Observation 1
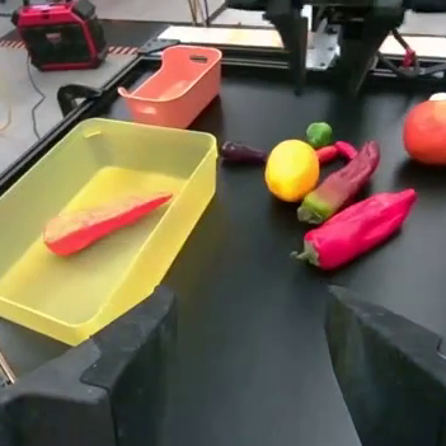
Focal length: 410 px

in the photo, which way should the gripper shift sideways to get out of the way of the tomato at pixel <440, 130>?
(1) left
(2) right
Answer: 1
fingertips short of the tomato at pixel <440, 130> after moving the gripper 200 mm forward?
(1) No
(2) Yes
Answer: 2
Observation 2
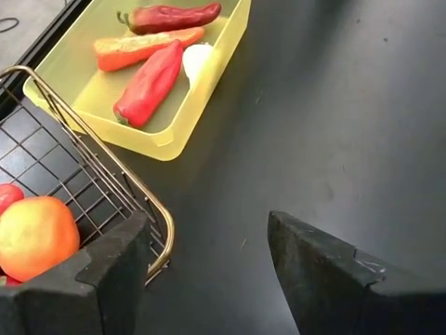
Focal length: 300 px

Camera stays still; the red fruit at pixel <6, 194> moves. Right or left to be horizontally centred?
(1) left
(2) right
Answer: 2
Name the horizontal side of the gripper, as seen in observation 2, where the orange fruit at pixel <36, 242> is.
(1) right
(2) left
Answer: 2
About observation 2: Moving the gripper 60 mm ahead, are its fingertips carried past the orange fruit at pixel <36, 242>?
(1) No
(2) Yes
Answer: 1
